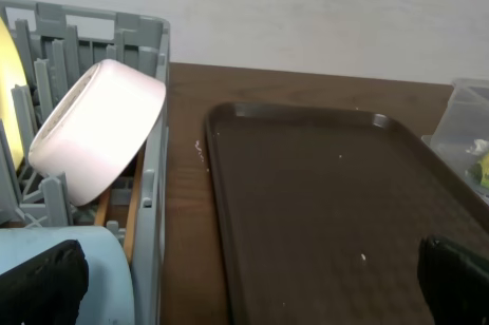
Input: From the jaws, how far left or right is the white bowl at (97, 130)? Answer in a sentence.
Output: The lateral offset of the white bowl at (97, 130) from the gripper fingertips is 10.1cm to the left.
Input: Quick one: depth of the white bowl at (97, 130)? Answer in a sentence.
Output: In camera coordinates, the white bowl at (97, 130) has a depth of 23.1cm.
